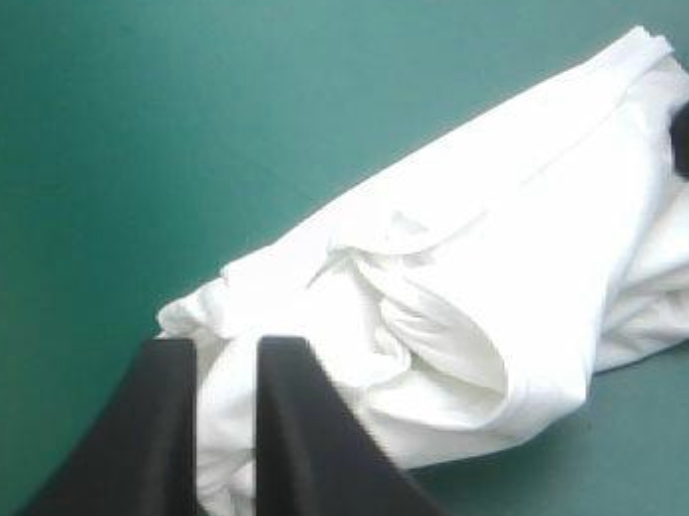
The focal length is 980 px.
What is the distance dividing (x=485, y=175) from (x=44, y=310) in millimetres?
229

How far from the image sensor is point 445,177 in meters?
0.47

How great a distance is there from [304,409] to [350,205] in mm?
386

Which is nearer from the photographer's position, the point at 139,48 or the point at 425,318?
the point at 425,318

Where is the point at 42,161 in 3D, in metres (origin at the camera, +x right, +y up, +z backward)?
(-0.166, 0.052, -0.526)

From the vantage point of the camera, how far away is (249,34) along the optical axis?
0.54 meters

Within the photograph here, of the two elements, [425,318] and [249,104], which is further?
[249,104]

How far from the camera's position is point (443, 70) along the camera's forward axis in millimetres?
514

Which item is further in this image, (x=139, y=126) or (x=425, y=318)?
(x=139, y=126)

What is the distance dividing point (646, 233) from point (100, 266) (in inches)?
10.23

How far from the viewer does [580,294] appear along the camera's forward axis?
40.7 centimetres

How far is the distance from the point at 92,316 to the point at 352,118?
0.551 feet

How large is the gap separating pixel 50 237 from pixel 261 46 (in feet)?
0.51

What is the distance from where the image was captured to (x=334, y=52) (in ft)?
1.73

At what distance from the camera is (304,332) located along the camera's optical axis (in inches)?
16.34

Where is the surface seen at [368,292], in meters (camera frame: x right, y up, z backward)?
(0.010, -0.014, -0.420)

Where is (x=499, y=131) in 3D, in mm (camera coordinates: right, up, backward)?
(74, 61, -482)

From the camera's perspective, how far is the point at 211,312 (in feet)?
1.42

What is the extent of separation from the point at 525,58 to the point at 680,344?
0.16 m

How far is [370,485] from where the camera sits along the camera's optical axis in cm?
8.7

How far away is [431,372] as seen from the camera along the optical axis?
390 millimetres
